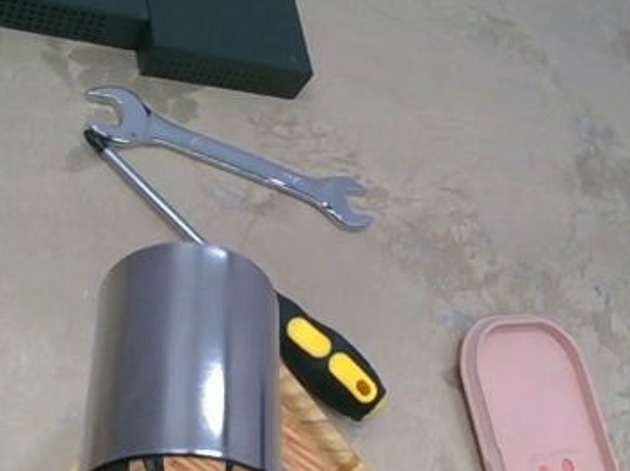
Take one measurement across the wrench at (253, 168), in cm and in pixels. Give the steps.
Actual span ≈ 14.2 cm
Endpoints: (117, 115), (349, 206)
Span in pixels = √((349 - 117)² + (206 - 115)²) = 249 px
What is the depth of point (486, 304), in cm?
47.5
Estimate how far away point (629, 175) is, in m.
0.61
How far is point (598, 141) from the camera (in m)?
0.61
